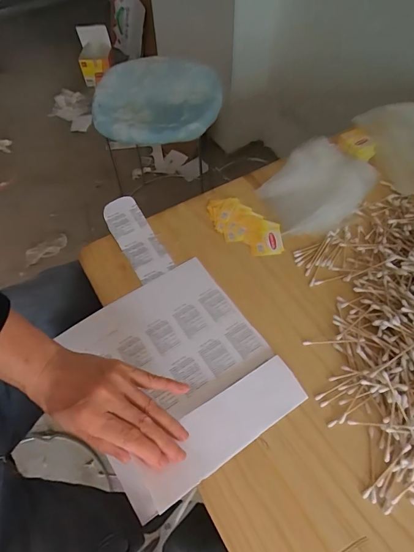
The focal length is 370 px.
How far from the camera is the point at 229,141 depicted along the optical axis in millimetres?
1259

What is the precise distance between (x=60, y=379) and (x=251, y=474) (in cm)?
21.3

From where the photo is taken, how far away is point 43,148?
1.345 meters

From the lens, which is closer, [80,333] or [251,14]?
[80,333]

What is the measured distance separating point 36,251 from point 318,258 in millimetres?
894

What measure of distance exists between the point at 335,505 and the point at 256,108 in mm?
1107

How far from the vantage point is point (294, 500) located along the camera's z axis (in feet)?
1.217

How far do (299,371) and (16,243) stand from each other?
1.027 m

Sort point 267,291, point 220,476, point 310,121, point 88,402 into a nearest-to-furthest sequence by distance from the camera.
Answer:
1. point 88,402
2. point 220,476
3. point 267,291
4. point 310,121

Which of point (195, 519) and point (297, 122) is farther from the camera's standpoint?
point (297, 122)

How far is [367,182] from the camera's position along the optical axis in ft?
1.800

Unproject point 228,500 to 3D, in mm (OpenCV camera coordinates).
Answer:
(21, 222, 370)

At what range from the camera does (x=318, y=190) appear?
0.547 m

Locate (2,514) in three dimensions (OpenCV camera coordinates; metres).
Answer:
(-0.193, 0.225, 0.352)

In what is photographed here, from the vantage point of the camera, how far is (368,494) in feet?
1.215

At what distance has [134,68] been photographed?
2.873ft

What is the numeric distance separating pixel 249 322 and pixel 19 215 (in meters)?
0.987

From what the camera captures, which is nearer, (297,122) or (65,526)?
(65,526)

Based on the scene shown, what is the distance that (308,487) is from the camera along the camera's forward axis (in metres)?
0.377

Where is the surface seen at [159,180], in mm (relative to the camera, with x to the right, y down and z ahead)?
(-156, -315, 1228)

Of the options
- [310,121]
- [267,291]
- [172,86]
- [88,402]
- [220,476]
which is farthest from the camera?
[310,121]

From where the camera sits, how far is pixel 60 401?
1.046 feet

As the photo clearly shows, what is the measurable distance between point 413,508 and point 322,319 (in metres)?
0.208
